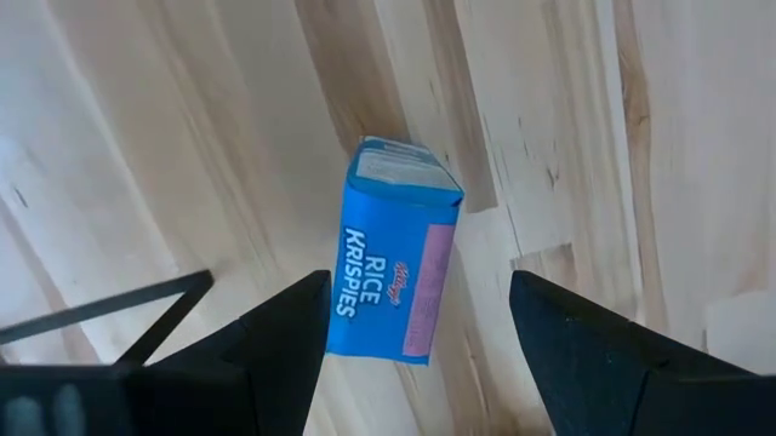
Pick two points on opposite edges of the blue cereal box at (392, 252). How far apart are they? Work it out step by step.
Actual span ≈ 3.8 cm
Edge pixels: (340, 242), (447, 263)
Span in the image = √((447 - 340)² + (263 - 242)²) = 109 px
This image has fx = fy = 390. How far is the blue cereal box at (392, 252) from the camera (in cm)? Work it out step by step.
Distance from the camera = focal length × actual span / span in the image = 390 × 3.8 / 109 = 13.6 cm
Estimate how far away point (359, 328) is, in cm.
14.5
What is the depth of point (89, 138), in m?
0.244
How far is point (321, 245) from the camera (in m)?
0.268
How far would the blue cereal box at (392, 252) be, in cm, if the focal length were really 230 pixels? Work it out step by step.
Distance from the camera = focal length × actual span / span in the image = 230 × 3.8 / 109 = 8.0 cm
